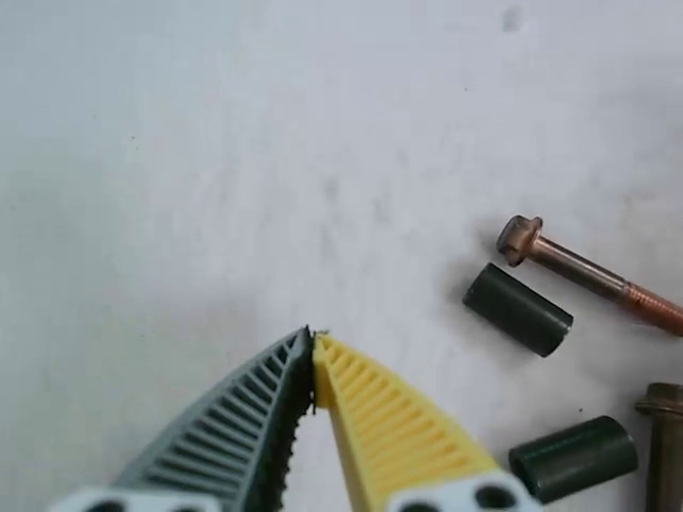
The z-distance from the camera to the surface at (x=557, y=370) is 6.6 in.
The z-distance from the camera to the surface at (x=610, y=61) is 8.9 in.
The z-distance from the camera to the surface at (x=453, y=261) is 7.3 in.
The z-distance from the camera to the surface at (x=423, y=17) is 9.6 in.
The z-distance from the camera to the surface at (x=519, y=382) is 6.6 in.
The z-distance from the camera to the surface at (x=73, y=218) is 7.9 in.
